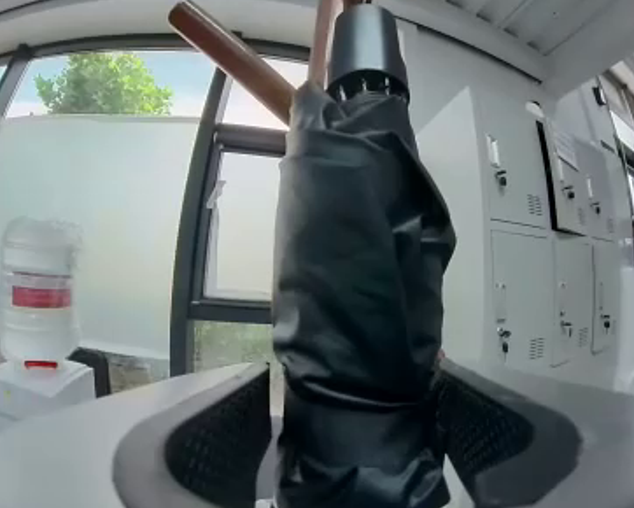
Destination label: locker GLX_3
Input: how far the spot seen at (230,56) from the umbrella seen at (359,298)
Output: 126 millimeters.
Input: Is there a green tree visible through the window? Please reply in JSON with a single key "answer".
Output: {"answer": "yes"}
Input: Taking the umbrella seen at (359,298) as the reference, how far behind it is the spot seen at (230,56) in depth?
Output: 20 millimeters.
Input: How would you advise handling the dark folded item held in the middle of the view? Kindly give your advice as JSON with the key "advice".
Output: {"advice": "Grip it firmly around its folded body, keep it closed, and avoid snagging or tearing the fabric."}
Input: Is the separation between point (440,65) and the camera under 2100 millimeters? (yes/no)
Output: Yes.
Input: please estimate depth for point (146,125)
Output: 1222 millimeters.
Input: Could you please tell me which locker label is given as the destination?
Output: Locker GLX_3
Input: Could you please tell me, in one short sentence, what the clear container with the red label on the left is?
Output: It is a large water bottle on a dispenser.
